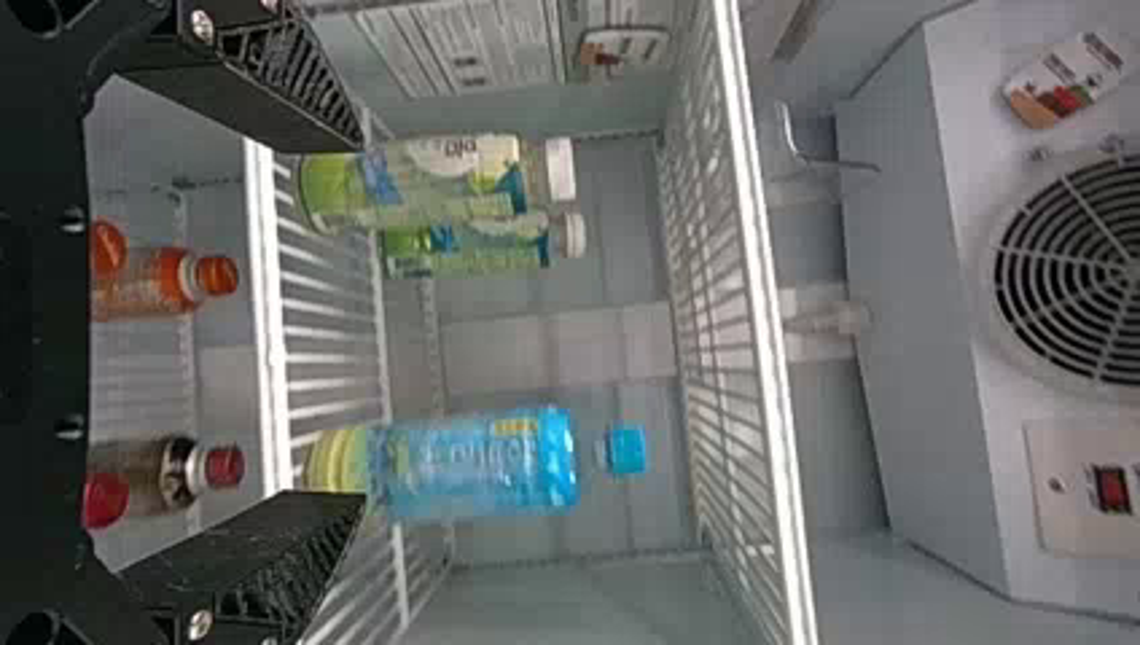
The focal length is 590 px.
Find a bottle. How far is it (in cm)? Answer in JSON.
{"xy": [165, 283], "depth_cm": 50.5}
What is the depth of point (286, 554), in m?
0.14
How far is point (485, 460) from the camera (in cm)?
34.7
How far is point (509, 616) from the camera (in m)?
0.53
